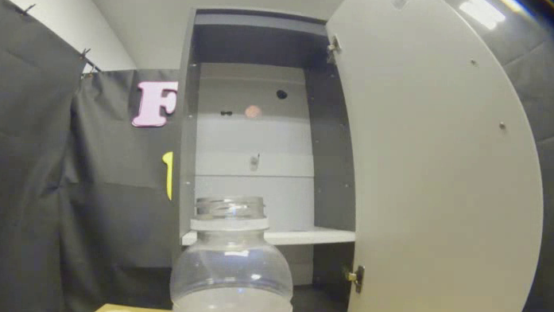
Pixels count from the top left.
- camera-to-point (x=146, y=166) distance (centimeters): 104.4
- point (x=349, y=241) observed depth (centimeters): 49.0
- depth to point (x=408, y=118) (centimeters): 36.3
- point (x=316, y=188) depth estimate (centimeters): 73.6
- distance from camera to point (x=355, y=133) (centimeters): 52.4
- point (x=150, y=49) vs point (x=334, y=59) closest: point (x=334, y=59)
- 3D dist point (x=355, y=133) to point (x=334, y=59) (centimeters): 24.5
